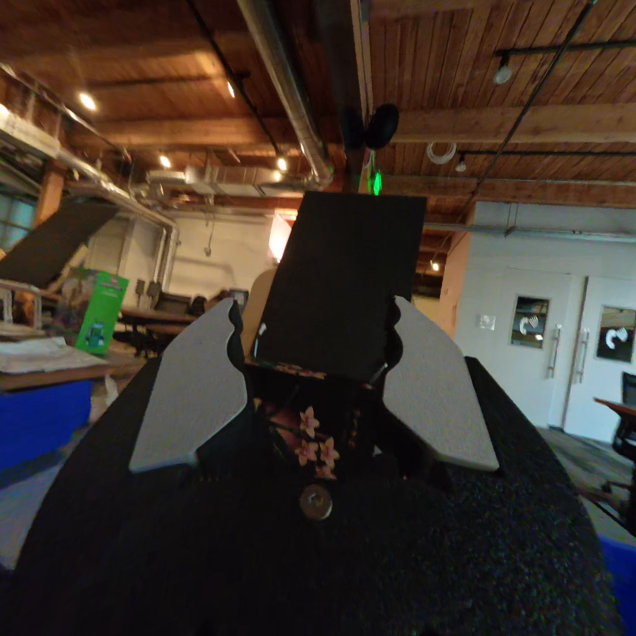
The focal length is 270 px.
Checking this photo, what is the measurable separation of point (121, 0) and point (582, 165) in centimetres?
524.0

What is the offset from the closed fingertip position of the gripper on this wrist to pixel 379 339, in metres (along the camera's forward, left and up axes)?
(0.350, -0.114, -0.050)

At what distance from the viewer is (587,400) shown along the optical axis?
390.7cm

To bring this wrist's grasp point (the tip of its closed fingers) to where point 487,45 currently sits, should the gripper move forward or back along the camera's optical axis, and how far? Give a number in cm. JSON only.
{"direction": "forward", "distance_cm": 207.4}

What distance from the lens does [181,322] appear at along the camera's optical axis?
2732 millimetres

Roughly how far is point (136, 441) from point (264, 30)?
8.016ft

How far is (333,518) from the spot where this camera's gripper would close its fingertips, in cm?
10.6

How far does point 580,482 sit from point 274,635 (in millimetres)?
3445

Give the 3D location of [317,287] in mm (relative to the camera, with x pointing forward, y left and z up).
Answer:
(554, 2, 64)

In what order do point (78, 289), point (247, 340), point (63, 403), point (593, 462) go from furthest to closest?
point (593, 462) > point (78, 289) > point (247, 340) > point (63, 403)

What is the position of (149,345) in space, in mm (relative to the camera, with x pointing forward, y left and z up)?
(2602, 1643, -273)

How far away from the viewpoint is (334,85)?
2.237 meters

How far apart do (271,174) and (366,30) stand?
182.0 cm

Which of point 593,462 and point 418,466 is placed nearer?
point 418,466

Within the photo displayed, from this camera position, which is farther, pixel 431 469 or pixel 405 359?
pixel 405 359

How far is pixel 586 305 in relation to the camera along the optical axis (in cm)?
400.3

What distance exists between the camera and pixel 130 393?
7.5 cm

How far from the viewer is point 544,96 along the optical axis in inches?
101.37

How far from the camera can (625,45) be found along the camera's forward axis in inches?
78.95

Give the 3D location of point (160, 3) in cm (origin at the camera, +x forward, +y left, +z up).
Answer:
(235.1, 138.8, 277.4)

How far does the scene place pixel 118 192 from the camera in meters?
4.619

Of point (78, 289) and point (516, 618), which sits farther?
point (78, 289)

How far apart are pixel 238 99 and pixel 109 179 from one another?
118.20 inches

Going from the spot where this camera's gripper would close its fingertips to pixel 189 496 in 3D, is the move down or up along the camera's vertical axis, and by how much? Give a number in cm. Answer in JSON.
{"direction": "down", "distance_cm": 4.4}

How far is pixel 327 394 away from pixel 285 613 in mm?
339

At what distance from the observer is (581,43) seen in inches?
83.13

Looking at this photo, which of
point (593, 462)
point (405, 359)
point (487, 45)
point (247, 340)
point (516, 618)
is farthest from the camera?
point (593, 462)
